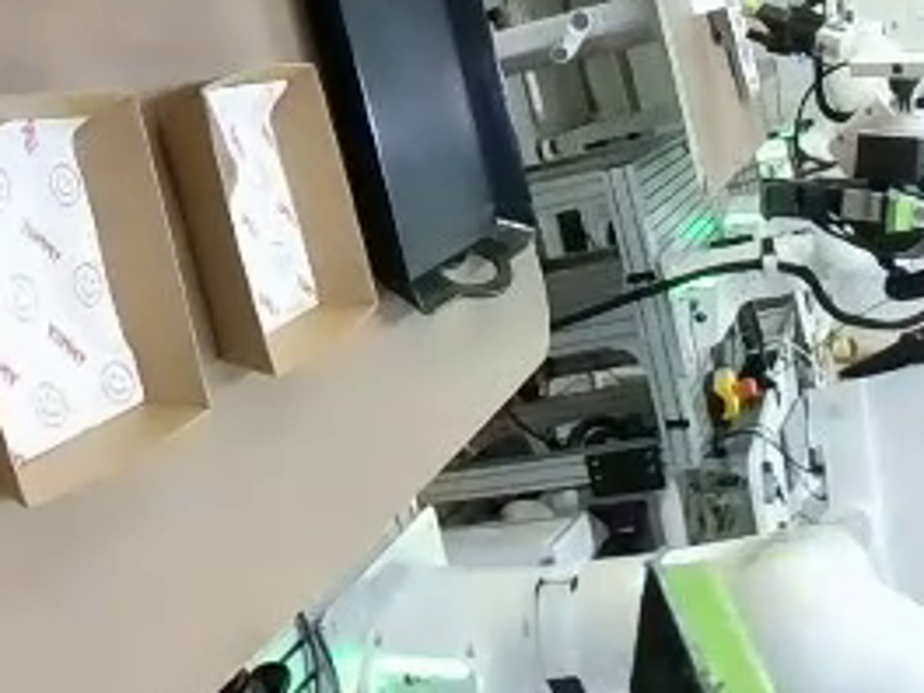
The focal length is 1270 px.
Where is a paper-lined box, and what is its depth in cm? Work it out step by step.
Pixel: (309, 316)
Edge pixels: (232, 75), (307, 359)
Size in the image = sqrt((307 - 232)^2 + (359 - 75)^2) = 294 px
Actual size ≈ 15.2 cm
Depth = focal length * actual size / size in the image = 1270 * 15.2 / 294 = 65.7 cm
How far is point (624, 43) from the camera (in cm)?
232.2
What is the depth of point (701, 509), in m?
2.52
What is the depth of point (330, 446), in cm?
68.6
